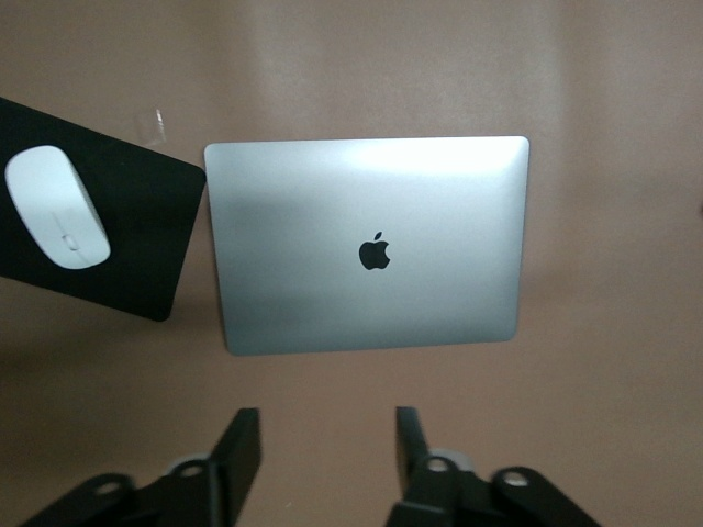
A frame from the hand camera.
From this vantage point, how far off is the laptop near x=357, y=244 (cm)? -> Approx. 41.5 centimeters.
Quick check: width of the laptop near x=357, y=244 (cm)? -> Approx. 20.9 centimeters.
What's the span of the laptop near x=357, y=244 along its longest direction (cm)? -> Approx. 30.1 centimeters.
